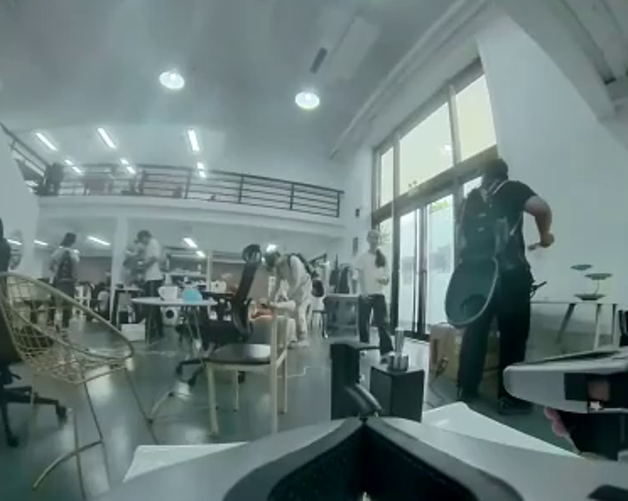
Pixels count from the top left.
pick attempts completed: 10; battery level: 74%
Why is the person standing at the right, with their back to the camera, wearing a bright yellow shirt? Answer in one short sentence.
That person's shirt is dark, not bright yellow.
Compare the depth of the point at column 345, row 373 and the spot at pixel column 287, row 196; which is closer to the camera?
the point at column 345, row 373
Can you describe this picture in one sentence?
Several people stand and work in a bright, high-ceilinged room with chairs, tables, tall windows and a railed upper level, with parts of a dark device in the foreground.
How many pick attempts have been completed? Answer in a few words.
10 pick attempts
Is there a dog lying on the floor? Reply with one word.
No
